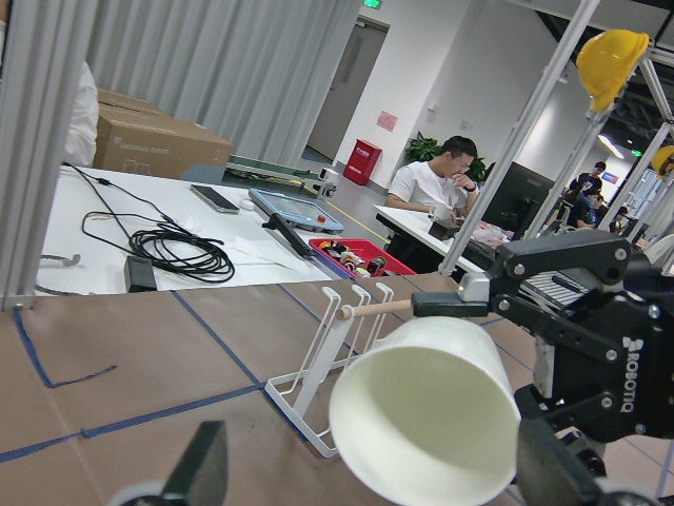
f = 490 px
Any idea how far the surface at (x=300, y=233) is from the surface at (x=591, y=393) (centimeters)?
Looks like 124.3 centimeters.
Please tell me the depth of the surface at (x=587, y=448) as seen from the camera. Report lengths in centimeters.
Close to 27.4 centimeters.
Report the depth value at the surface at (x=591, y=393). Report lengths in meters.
0.266 meters from the camera.
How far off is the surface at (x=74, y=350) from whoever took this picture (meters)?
0.581 meters, roughly.
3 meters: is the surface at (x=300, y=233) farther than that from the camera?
No
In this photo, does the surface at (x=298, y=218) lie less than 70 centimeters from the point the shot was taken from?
No
